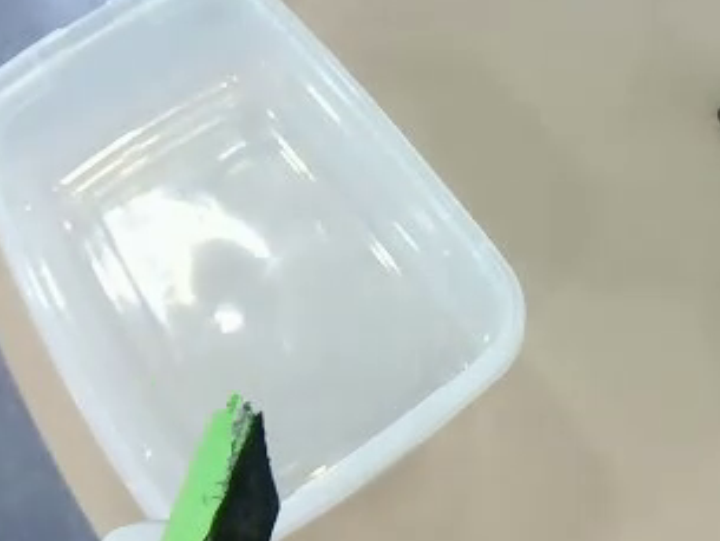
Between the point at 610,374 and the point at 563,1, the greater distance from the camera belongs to the point at 563,1.
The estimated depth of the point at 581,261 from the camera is 21.0 inches.
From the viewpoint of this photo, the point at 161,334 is 21.0 inches away.
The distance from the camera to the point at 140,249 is 22.0 inches.
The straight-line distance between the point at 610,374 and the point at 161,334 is 10.9 inches.
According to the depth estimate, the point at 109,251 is 22.1 inches from the camera.
